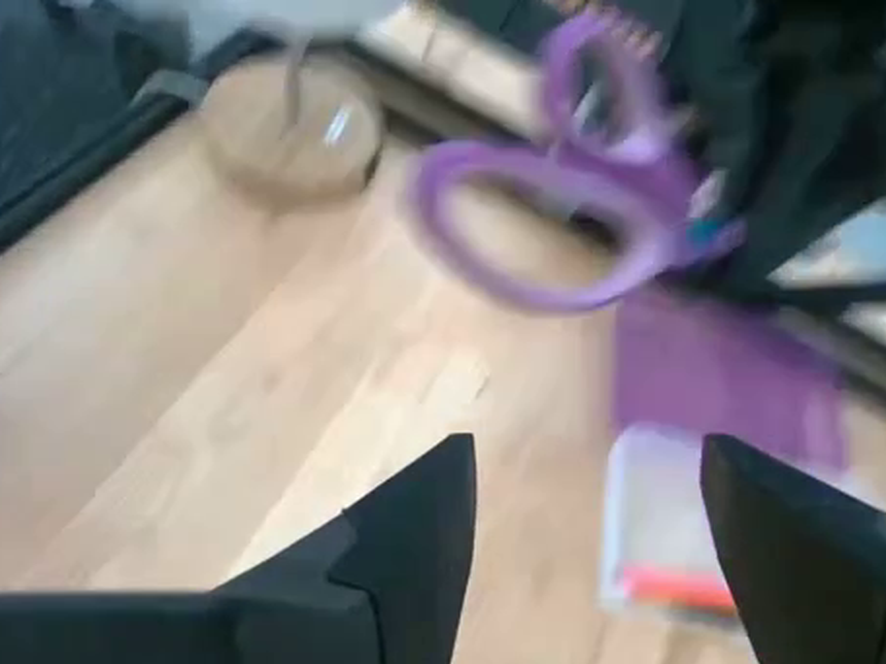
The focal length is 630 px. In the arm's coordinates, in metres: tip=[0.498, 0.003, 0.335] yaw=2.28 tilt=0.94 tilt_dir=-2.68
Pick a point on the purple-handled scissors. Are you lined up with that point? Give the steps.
Purple-handled scissors: at (632, 181)
Going straight down, the gripper lands at: (379, 659)
Error right in the picture ≈ 0.025 m
Error up in the picture ≈ 0.096 m
Picture right, in the arm's axes = (cos(yaw), sin(yaw)) = (cos(2.28), sin(2.28)) = (-0.651, 0.759)
Picture up, in the arm's axes = (-sin(yaw), cos(yaw)) = (-0.759, -0.651)
Move = error right × picture right + error up × picture up = 0.025 × (-0.651, 0.759) + 0.096 × (-0.759, -0.651) = (-0.089, -0.044) m
Target = tip + move = (0.498, 0.003) + (-0.089, -0.044) = (0.409, -0.041) m
Length of the move = √((-0.089)² + (-0.044)²) = 0.099 m
Lined up (within 0.02 m)? 0.099 ≥ 0.02, so no
